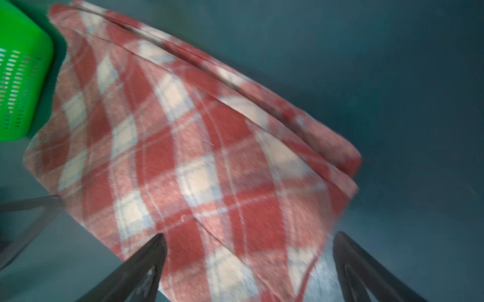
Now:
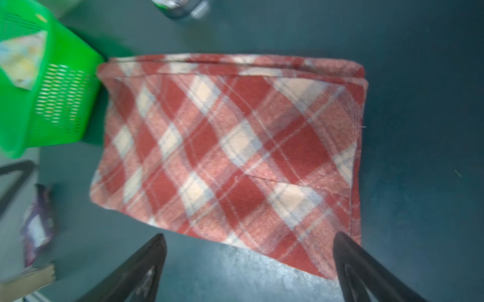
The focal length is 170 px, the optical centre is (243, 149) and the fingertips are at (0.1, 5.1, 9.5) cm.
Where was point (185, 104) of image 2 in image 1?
[150, 99]
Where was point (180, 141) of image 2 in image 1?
[134, 142]
